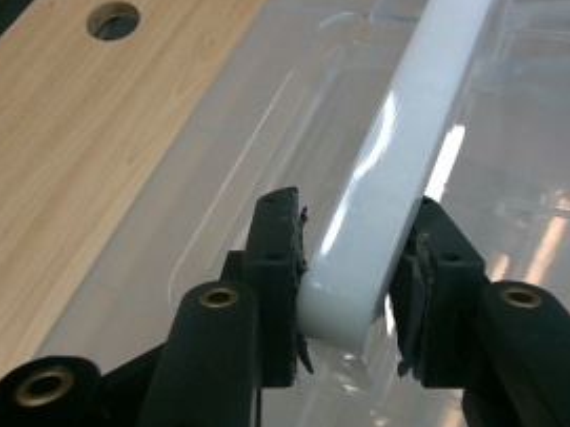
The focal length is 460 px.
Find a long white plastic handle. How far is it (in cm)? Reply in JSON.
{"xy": [413, 139], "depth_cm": 10.1}
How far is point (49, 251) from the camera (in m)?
0.34
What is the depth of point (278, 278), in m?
0.09
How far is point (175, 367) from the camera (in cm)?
6.2
